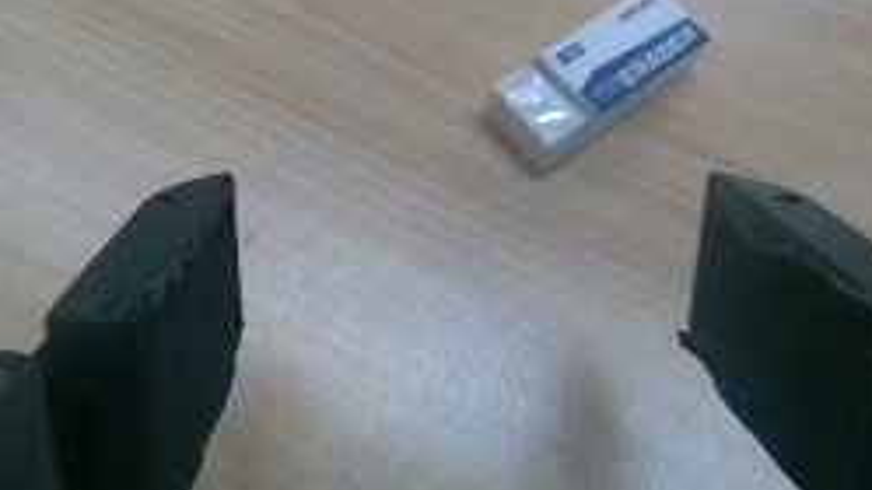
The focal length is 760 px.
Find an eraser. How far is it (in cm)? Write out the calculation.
Pixel: (621, 57)
Edges: (504, 139), (684, 11)
Apparent size = sqrt((684 - 504)^2 + (139 - 11)^2) = 221 px
True size: about 4.5 cm
Depth = focal length * true size / apparent size = 760 * 4.5 / 221 = 15.5 cm
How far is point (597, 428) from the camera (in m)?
0.126
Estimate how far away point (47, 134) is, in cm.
14.9
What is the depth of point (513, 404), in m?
0.127
